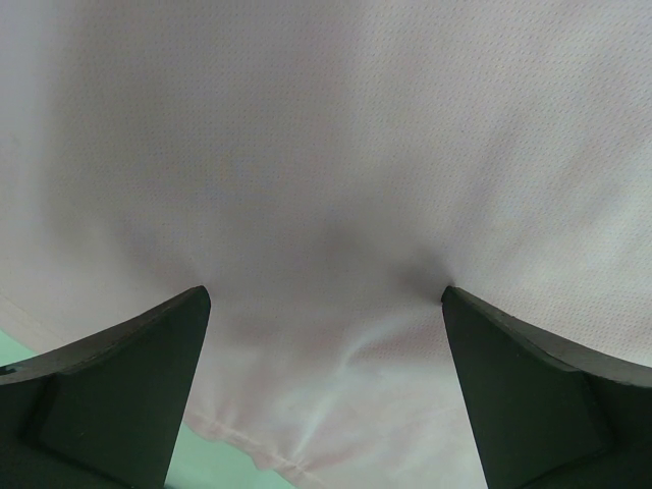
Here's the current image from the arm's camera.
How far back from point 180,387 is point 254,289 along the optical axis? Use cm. 3.3
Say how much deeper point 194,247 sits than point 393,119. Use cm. 3.5
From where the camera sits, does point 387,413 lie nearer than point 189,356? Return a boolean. false
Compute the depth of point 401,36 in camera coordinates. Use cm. 10.0
